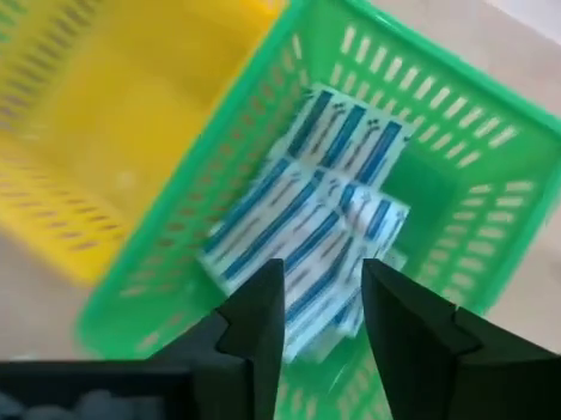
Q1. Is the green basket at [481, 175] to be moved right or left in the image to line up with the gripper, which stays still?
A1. Left

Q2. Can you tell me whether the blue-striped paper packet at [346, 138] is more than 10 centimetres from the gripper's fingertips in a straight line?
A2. No

